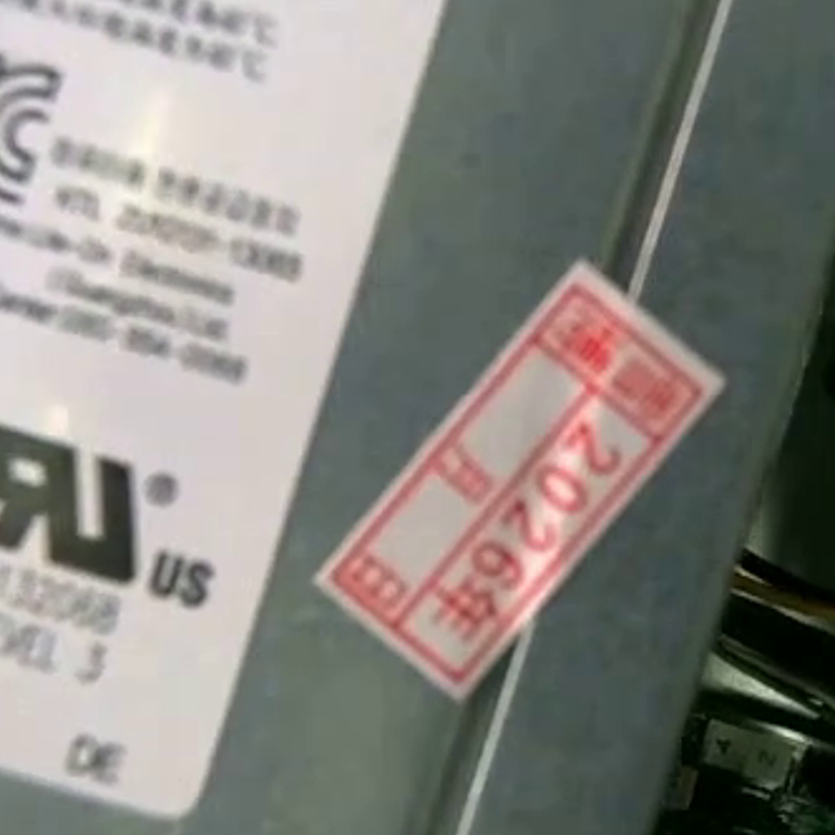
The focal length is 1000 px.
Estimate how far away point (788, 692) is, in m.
0.181
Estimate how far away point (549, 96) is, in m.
0.036
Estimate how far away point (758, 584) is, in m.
0.148
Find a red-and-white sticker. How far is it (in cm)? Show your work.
Location: (521, 484)
Endpoints: (386, 643), (653, 319)
Apparent span = √((653 - 386)² + (643 - 319)²) = 420 px
Physical span ≈ 1.5 cm
Distance from the camera = focal length × physical span / apparent span = 1000 × 1.5 / 420 = 3.6 cm
